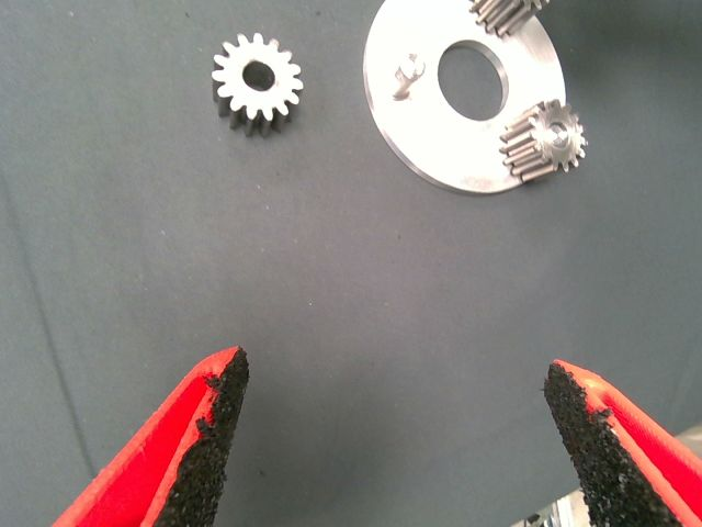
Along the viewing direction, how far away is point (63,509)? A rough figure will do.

I'd say 18 centimetres.

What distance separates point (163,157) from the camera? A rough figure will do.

About 20 centimetres from the camera.

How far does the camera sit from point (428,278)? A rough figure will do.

About 24 centimetres from the camera.

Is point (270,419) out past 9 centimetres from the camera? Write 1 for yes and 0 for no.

1

